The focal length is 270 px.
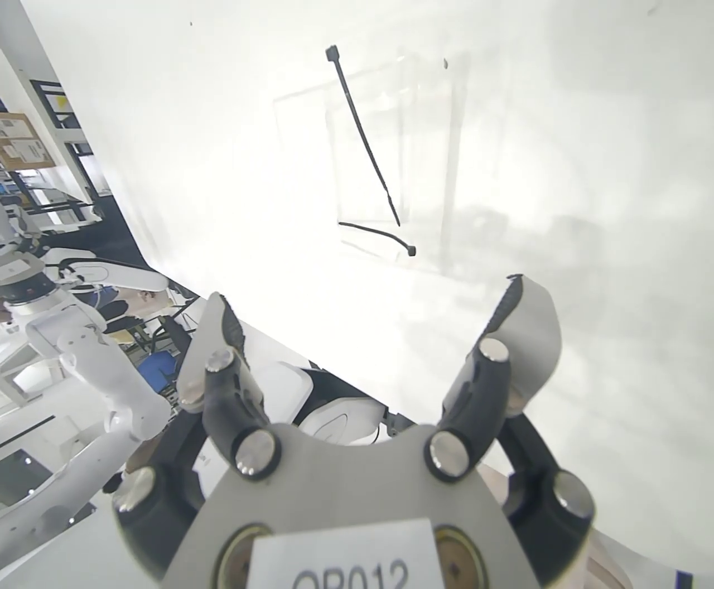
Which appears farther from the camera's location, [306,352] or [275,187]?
[306,352]

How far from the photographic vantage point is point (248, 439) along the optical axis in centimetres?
6.4

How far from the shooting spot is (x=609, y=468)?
0.533 ft

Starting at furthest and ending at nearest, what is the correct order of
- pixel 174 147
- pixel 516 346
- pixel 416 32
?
pixel 174 147
pixel 416 32
pixel 516 346

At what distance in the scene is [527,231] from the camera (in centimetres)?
13.8

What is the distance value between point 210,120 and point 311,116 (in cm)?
14.8

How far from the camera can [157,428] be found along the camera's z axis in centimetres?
68.9

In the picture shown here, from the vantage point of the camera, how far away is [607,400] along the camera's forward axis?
148 mm

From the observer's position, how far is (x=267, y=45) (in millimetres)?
185

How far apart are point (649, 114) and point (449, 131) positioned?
0.078 meters

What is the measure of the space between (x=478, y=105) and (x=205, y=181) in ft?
1.061

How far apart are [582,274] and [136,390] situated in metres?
0.893

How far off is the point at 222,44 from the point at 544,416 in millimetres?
382

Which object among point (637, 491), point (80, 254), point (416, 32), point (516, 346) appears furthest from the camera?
point (80, 254)

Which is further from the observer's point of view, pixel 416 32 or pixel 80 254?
pixel 80 254

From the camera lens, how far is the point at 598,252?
124 millimetres

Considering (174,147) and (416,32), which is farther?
(174,147)

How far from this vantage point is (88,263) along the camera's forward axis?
1.389 m

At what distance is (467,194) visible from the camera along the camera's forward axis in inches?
5.81

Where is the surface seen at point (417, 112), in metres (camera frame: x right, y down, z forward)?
(0.032, -0.096, 0.146)

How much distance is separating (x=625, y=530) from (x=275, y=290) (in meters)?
0.369

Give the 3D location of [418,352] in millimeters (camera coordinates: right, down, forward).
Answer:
(50, 63, 221)

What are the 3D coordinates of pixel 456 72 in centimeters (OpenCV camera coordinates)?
(4.8, -10.5, 12.8)
